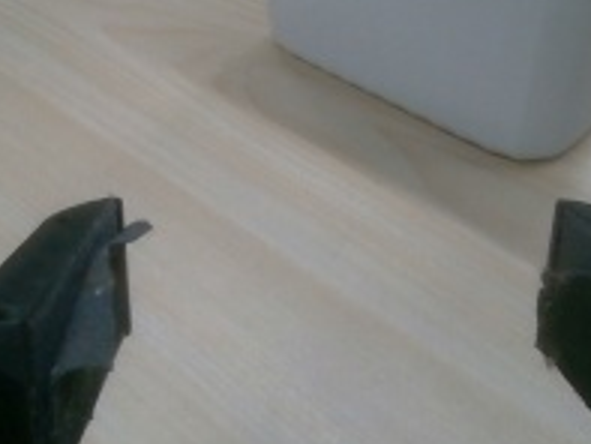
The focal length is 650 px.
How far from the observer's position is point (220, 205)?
238mm

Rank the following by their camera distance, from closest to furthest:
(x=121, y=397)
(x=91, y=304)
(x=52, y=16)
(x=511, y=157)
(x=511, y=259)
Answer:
(x=91, y=304), (x=121, y=397), (x=511, y=259), (x=511, y=157), (x=52, y=16)

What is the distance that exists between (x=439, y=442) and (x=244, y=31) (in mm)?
209

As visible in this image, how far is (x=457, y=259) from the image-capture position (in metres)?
0.215

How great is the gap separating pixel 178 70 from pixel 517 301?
178mm

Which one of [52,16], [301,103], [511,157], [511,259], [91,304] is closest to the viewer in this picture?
[91,304]

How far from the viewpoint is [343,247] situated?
22.2 centimetres

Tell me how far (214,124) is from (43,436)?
0.207 meters

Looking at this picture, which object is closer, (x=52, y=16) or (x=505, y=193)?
(x=505, y=193)

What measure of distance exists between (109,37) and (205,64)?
2.26 inches

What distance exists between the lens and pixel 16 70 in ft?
0.997

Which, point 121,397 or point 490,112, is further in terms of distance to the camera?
point 490,112

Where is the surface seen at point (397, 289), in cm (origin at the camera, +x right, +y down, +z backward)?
(3.2, 2.1, -20.9)

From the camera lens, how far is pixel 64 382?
0.075m

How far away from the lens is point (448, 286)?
209mm

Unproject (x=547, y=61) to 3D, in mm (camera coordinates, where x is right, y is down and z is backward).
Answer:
(77, -49, -199)

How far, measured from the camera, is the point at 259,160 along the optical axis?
0.252m

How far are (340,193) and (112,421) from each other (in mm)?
109

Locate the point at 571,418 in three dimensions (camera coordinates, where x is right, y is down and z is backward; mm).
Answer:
(74, 53, -179)

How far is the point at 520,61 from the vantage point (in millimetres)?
203

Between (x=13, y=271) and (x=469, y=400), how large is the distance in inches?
5.61

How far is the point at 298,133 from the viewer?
259 millimetres
